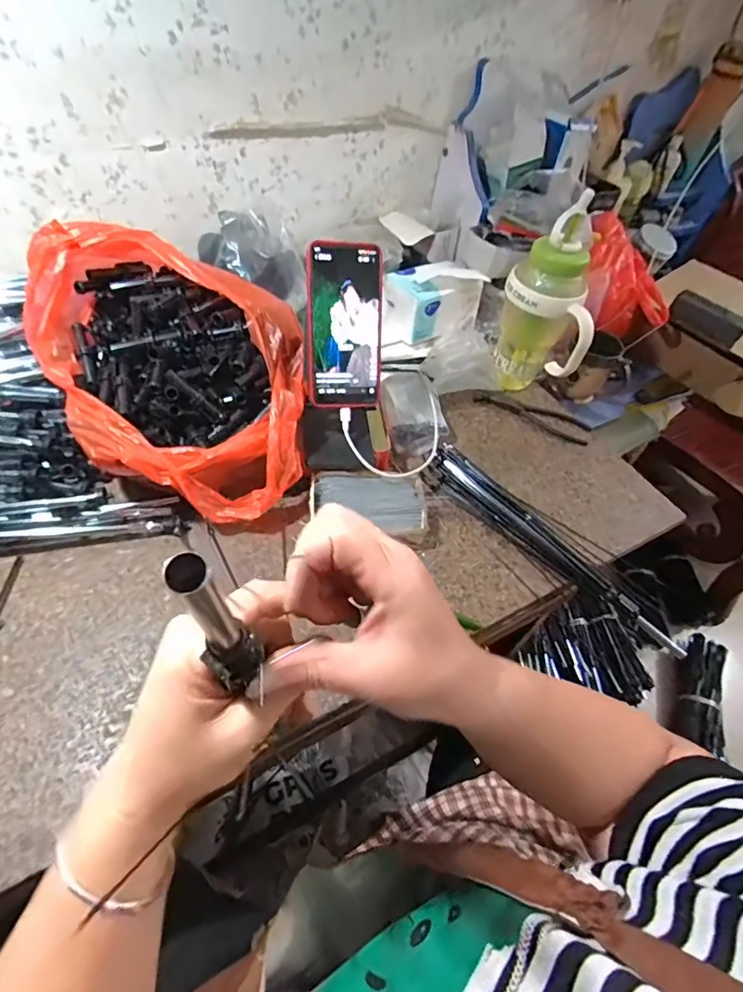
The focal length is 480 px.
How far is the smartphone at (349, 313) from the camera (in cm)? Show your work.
Edges: (343, 241), (341, 408)
True size across the view: about 17.8 cm
Size in pixels = sqrt((343 - 341)^2 + (408 - 241)^2) = 167 px
Distance from the camera = focal length * true size / size in pixels = 480 * 17.8 / 167 = 51.2 cm
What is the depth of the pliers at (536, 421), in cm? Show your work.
Edges: (477, 394), (588, 443)
True size across the view: about 18.3 cm
Size in pixels = sqrt((588 - 477)^2 + (443 - 394)^2) = 121 px
Distance from the camera = focal length * true size / size in pixels = 480 * 18.3 / 121 = 72.6 cm
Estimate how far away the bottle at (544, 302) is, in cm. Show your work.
Edges: (591, 189), (505, 391)
True size across the view: about 30.6 cm
Size in pixels = sqrt((591 - 505)^2 + (391 - 189)^2) = 220 px
Distance from the camera = focal length * true size / size in pixels = 480 * 30.6 / 220 = 66.8 cm
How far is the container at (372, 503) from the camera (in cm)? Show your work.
Edges: (308, 502), (426, 511)
True size across the view: about 13.7 cm
Size in pixels = sqrt((426 - 308)^2 + (511 - 502)^2) = 118 px
Distance from the camera = focal length * true size / size in pixels = 480 * 13.7 / 118 = 55.7 cm
